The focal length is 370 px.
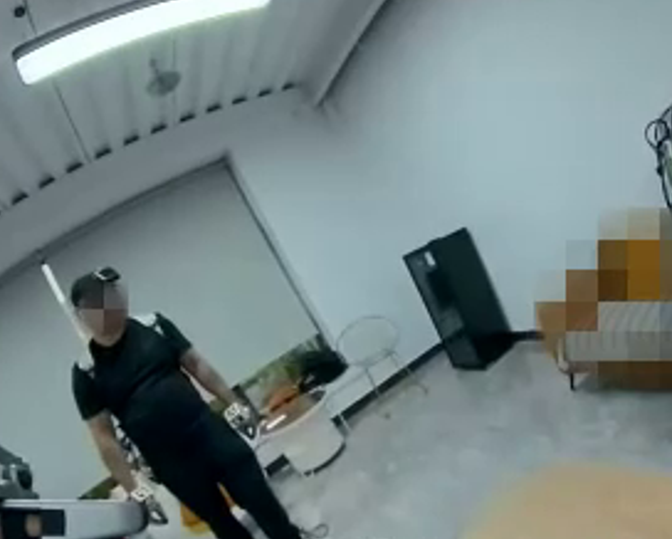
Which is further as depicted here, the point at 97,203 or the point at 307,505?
the point at 97,203

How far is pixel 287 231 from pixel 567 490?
112.46 inches

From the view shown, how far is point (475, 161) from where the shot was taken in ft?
7.994

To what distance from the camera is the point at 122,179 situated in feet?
9.322

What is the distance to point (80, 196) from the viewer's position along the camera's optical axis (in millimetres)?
2704

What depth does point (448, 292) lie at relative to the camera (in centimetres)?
260.5

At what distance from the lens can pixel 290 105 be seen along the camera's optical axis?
11.259ft

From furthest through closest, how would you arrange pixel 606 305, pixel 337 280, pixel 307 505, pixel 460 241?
pixel 337 280
pixel 460 241
pixel 307 505
pixel 606 305

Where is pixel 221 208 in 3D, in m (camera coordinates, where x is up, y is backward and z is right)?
(0.527, -3.236, -0.971)

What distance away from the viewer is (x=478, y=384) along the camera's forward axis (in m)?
2.388

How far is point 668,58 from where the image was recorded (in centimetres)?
123.0

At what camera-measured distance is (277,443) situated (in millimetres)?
2546

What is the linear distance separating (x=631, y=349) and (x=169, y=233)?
10.494 feet

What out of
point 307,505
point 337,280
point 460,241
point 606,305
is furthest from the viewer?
point 337,280

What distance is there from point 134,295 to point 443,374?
8.378 feet

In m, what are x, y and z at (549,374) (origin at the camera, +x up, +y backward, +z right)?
(-0.600, -1.972, 1.300)

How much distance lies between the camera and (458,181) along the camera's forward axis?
2.621m

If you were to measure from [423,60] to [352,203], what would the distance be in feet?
4.501

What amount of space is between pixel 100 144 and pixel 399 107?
2204 millimetres

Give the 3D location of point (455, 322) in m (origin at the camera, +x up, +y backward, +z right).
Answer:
(-0.376, -2.653, 0.884)

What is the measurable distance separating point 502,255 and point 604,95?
1.268 metres

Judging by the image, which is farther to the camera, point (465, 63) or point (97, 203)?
point (97, 203)

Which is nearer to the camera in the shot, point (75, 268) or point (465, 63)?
point (465, 63)
